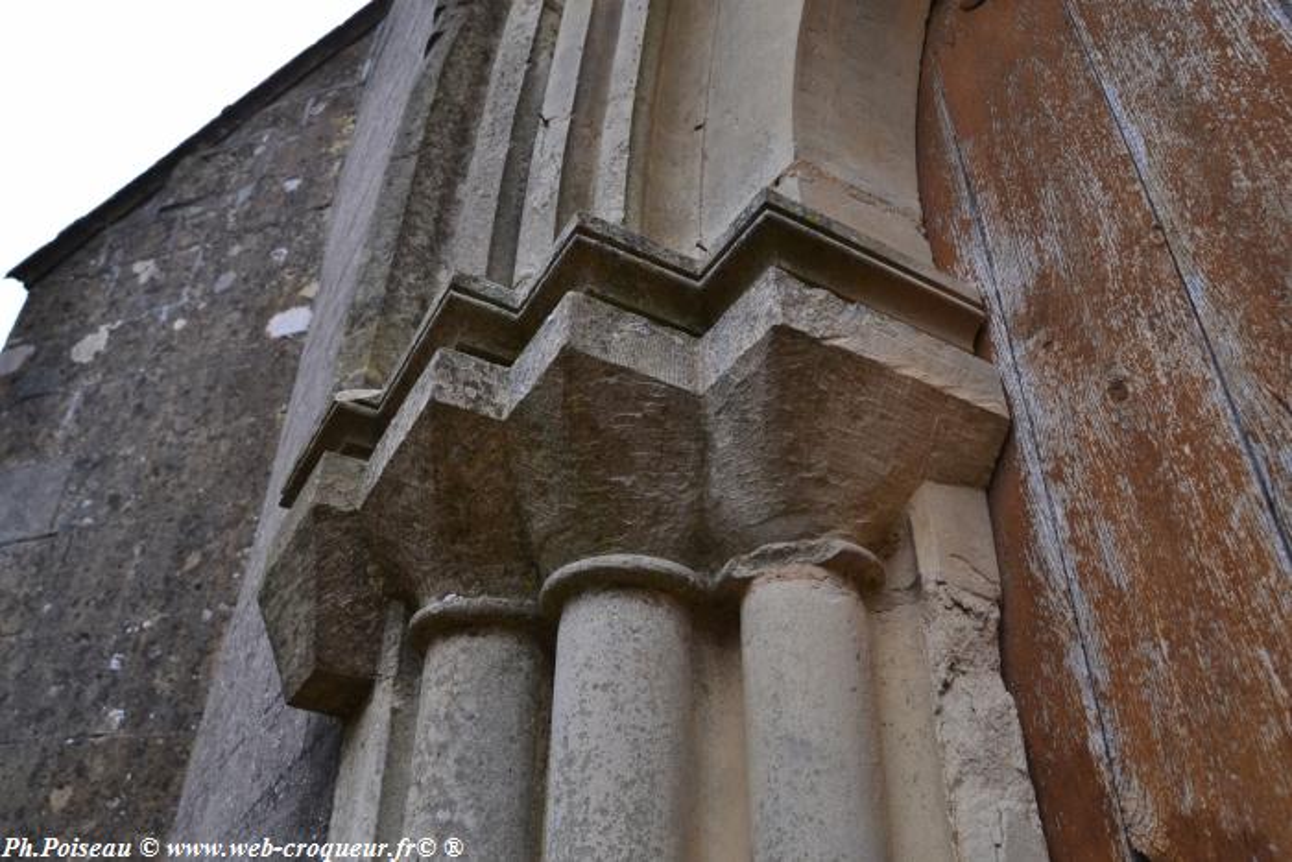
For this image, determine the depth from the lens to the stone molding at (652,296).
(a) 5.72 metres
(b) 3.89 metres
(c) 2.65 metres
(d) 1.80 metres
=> d
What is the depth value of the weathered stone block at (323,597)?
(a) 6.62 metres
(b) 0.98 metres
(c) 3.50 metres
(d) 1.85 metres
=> d
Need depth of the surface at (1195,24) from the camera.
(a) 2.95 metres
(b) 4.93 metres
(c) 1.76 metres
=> c
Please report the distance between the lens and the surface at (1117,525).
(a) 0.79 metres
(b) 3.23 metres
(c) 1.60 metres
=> c
